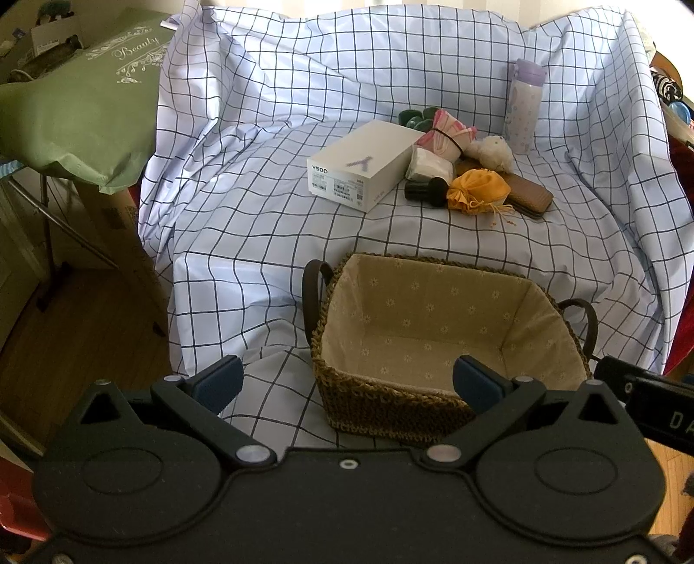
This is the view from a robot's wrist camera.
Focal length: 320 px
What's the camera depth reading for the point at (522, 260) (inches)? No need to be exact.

13 inches.

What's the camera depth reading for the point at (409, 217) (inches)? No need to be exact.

14 inches.

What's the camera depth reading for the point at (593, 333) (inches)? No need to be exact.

9 inches.

